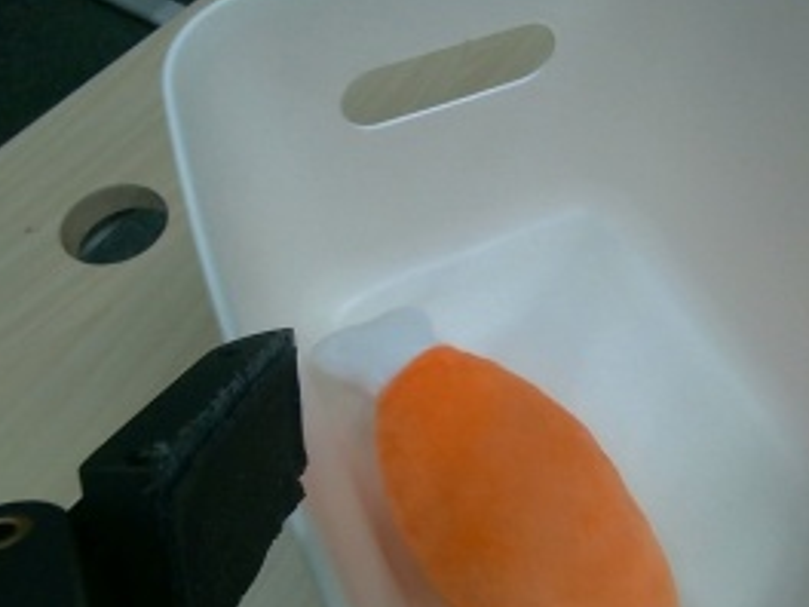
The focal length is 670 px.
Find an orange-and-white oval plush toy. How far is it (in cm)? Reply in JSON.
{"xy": [522, 528], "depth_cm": 21.7}
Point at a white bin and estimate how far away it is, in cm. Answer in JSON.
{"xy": [733, 191], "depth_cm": 26.4}
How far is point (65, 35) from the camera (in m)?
1.314
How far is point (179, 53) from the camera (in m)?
0.166
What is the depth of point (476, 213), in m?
0.303
